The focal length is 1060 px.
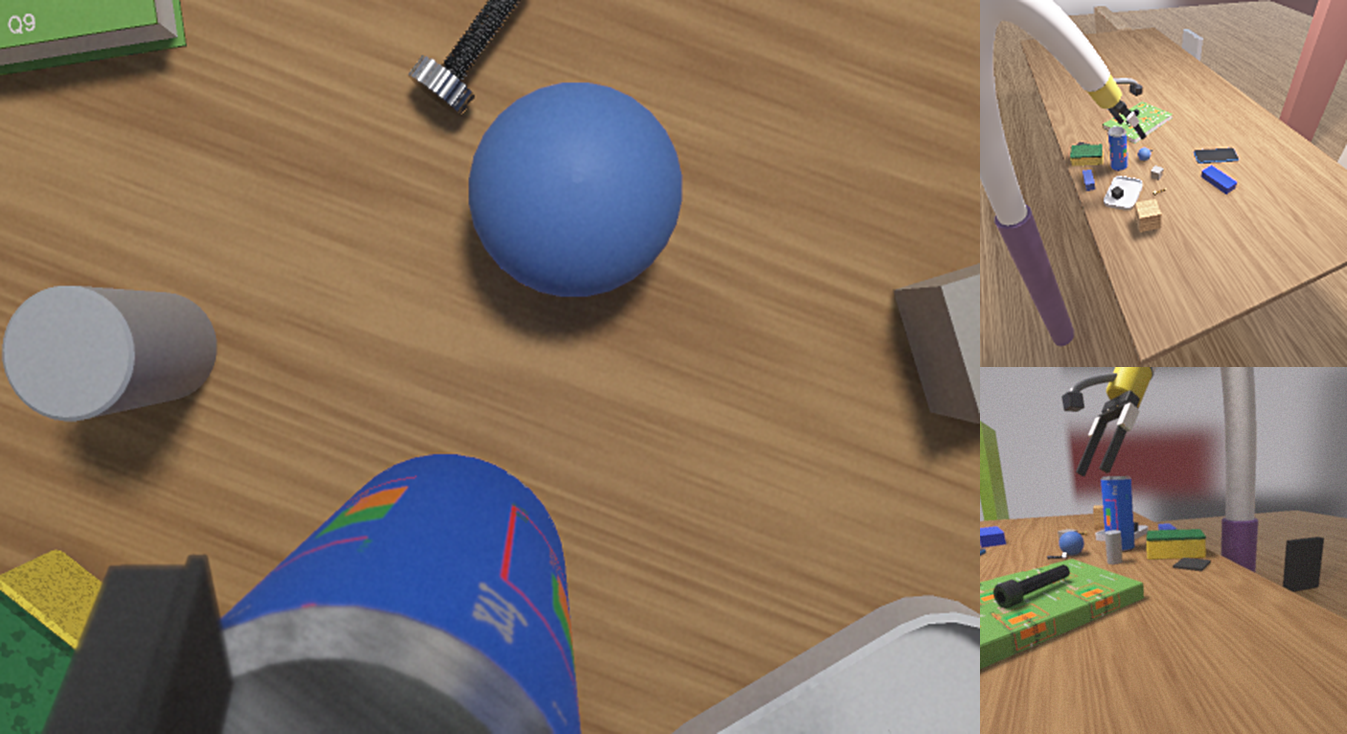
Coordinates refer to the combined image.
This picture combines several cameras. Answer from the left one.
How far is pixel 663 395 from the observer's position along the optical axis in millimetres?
236

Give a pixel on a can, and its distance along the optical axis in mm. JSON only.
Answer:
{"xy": [412, 616], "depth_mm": 111}

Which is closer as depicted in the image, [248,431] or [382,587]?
[382,587]

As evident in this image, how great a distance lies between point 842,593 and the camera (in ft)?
0.776

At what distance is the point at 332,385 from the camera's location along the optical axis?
24.0 cm

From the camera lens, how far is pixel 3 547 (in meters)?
0.246

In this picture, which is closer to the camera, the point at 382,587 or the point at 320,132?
the point at 382,587

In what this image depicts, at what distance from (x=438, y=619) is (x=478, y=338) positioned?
0.129 meters

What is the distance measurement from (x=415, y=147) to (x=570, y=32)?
0.042 m

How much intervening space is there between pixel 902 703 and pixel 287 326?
16.0 centimetres

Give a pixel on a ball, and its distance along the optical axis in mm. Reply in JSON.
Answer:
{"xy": [574, 188], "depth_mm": 193}

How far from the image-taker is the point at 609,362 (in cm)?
23.7

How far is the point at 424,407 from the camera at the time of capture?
0.239m

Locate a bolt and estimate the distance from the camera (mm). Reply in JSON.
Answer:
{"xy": [462, 59], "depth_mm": 226}

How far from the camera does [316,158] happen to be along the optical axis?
238mm

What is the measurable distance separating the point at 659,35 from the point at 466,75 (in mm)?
44

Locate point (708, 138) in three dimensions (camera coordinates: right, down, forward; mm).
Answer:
(48, -50, 233)

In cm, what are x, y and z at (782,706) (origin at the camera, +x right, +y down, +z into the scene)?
(6.2, 7.2, 22.4)

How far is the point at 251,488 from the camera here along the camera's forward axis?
24.2cm

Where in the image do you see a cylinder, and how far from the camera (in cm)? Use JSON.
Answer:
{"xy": [105, 350], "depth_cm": 19.1}
